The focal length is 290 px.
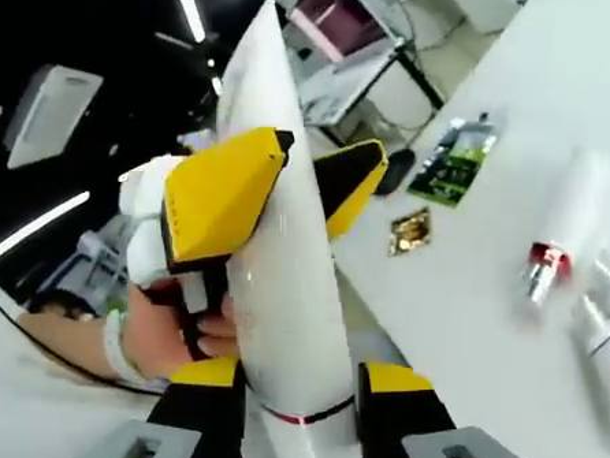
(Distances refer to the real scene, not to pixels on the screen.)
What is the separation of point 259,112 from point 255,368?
83mm

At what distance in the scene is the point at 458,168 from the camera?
1.132 ft

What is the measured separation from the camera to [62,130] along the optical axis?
6.165 feet

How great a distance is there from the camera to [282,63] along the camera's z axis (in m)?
0.09

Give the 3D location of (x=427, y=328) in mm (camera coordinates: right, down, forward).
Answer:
(119, 97, 253)

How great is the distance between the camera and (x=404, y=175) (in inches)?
17.32

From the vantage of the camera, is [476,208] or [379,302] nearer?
[476,208]

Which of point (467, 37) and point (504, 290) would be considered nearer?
point (504, 290)

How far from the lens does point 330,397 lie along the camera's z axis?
0.08m

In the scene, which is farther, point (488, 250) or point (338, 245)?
point (338, 245)

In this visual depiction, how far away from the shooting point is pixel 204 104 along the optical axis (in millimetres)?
3803

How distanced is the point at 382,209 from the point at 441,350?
25.7 centimetres

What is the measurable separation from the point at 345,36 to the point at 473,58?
2141 mm

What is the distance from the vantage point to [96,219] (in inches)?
140.51

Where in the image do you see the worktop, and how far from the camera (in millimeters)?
(501, 324), 193 millimeters

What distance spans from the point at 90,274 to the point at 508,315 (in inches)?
181.60

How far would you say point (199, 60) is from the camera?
4.371 feet

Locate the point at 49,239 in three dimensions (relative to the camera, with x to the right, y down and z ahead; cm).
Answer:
(-355.0, 15.2, 287.7)

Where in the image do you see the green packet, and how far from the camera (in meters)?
[456,160], 0.359 meters
